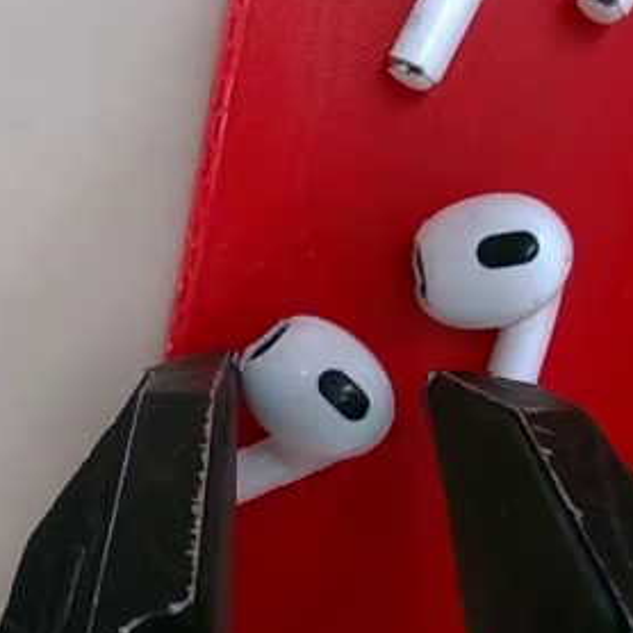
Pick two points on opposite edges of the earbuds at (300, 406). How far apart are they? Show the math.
True size ~ 1.7 cm
Opposite edges: (269, 330), (325, 467)
Size in pixels = sqrt((325 - 269)**2 + (467 - 330)**2) = 148 px
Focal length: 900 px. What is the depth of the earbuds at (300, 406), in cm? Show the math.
Depth = focal length * true size / size in pixels = 900 * 1.7 / 148 = 10.3 cm
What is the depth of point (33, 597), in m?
0.06
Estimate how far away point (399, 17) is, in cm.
10.1
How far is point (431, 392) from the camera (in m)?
0.11
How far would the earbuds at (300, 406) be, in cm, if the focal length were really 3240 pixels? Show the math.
Depth = focal length * true size / size in pixels = 3240 * 1.7 / 148 = 37.2 cm
